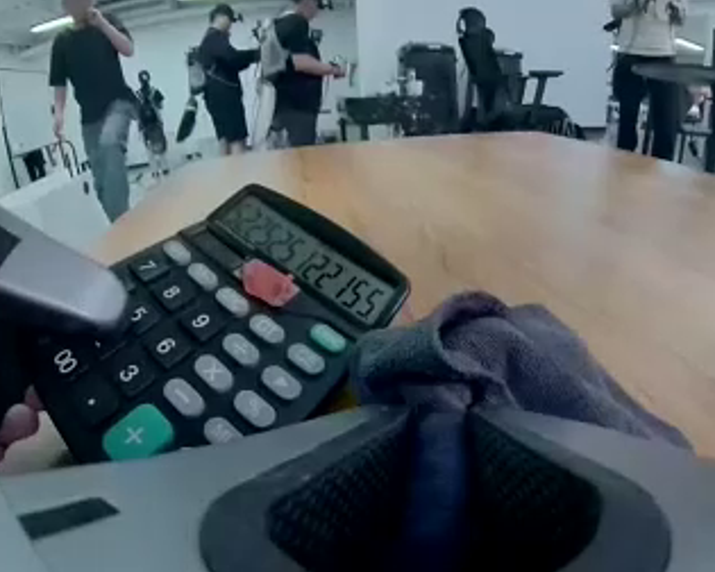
the spot at pixel [695, 76] depth estimate ... 0.680 m
measured depth of the spot at pixel [259, 450] ... 0.094 m
the spot at pixel [691, 303] or the spot at pixel [502, 23] farther away ... the spot at pixel [502, 23]
the spot at pixel [473, 200] distance from viewpoint ... 0.377 m
estimated depth of the spot at pixel [480, 51] ... 1.738 m
depth to the spot at pixel [289, 98] ... 1.998 m
estimated 3D distance, the spot at pixel [473, 200] to the spot at pixel [695, 76] ... 1.233 m
